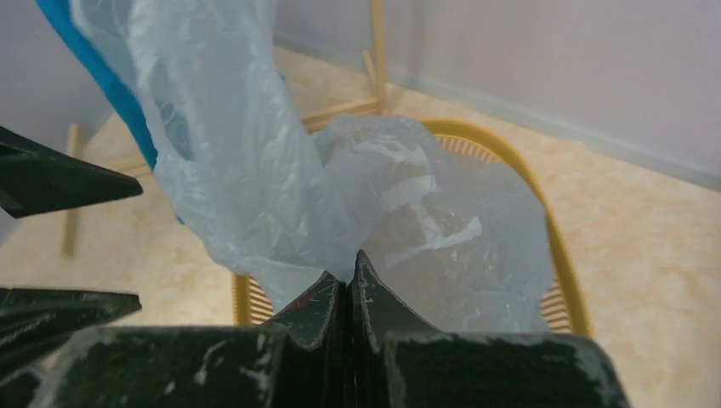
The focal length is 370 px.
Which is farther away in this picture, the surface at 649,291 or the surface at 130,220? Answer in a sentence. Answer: The surface at 130,220, it's more distant.
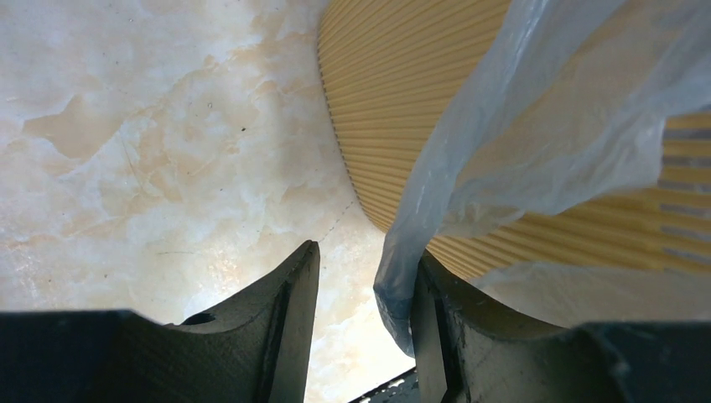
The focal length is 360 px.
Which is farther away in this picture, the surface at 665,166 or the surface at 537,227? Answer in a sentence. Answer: The surface at 537,227, it's more distant.
